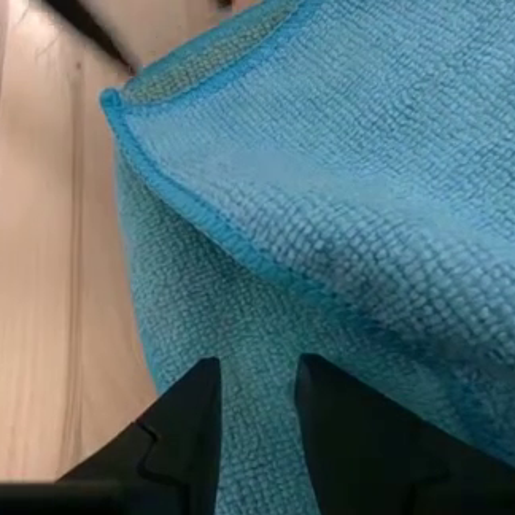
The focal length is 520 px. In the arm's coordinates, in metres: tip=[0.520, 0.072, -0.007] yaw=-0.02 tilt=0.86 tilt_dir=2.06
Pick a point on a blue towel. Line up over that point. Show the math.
Blue towel: at (417, 167)
Spot straight below the gripper: (259, 376)
Error right in the picture ≈ 0.037 m
Error up in the picture ≈ 0.042 m
Picture right, in the arm's axes = (cos(yaw), sin(yaw)) = (cos(-0.02), sin(-0.02)) = (1.000, -0.020)
Picture up, in the arm's axes = (-sin(yaw), cos(yaw)) = (0.020, 1.000)
Move = error right × picture right + error up × picture up = 0.037 × (1.000, -0.020) + 0.042 × (0.020, 1.000) = (0.038, 0.041) m
New position = tip + move = (0.520, 0.072) + (0.038, 0.041) = (0.558, 0.113) m
Length of the move = √(0.038² + 0.041²) = 0.056 m
Already lined up (within 0.02 m)? 0.056 ≥ 0.02, so no
